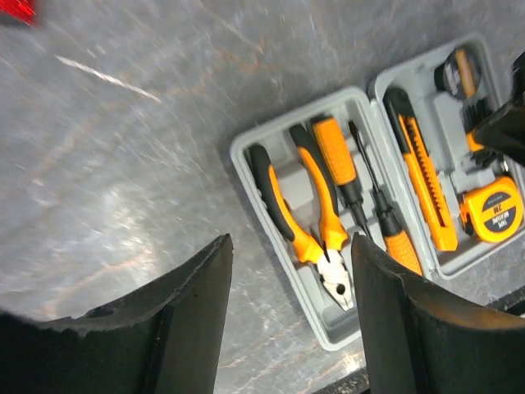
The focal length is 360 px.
Question: In this image, is the yellow tape measure at pixel 492,204 narrower than 5 cm? (Y/N)
Answer: N

Question: the depth at the screwdriver at pixel 399,244?
Answer: 31.3 cm

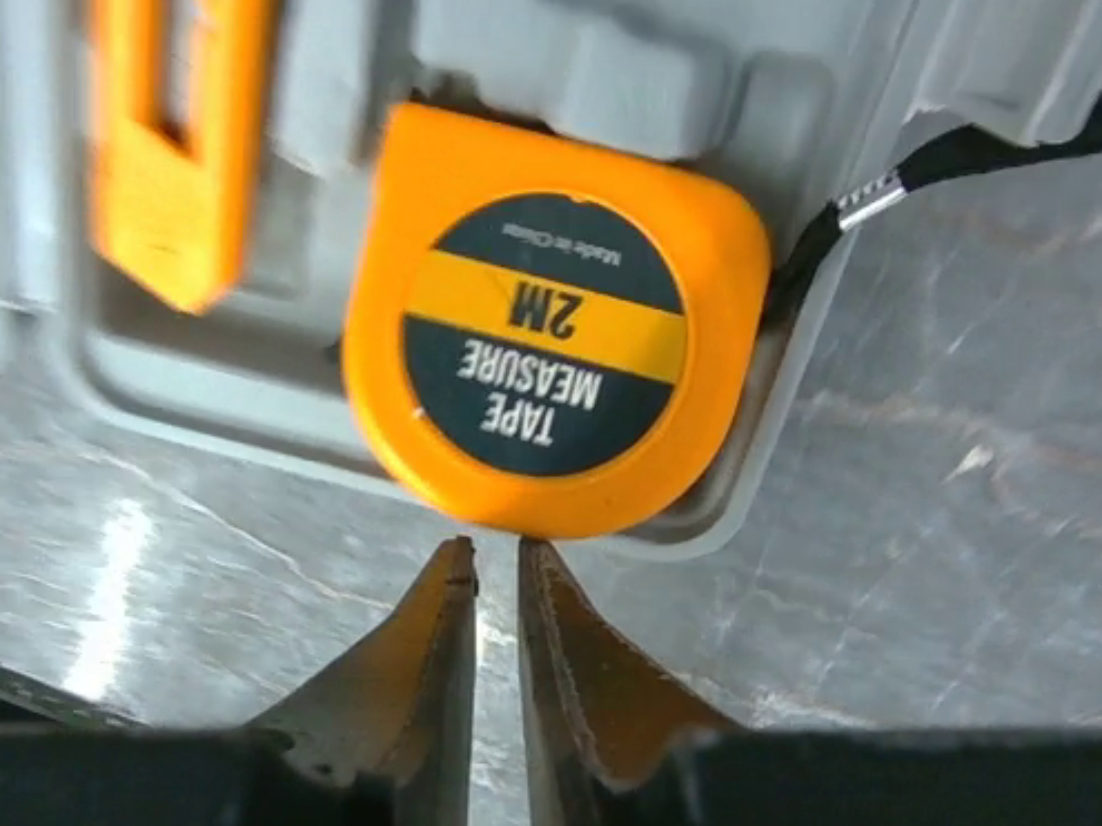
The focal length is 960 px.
Question: In this image, is the tape measure at pixel 566,266 narrower than 3 cm? (Y/N)
Answer: N

Question: the depth at the tape measure at pixel 566,266?
Answer: 12.9 cm

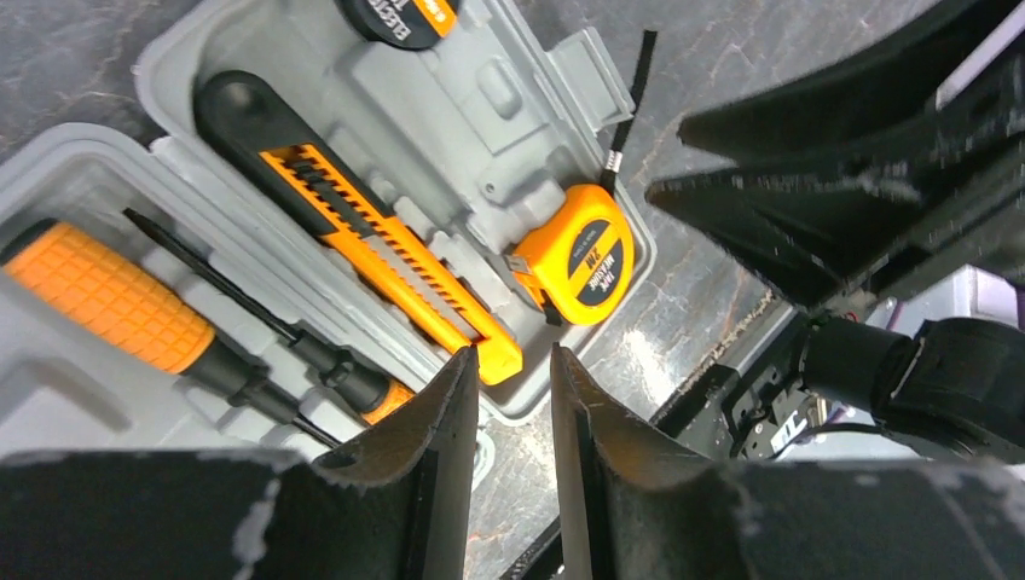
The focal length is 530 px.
Question: the depth at the tape measure at pixel 571,260?
Answer: 23.4 cm

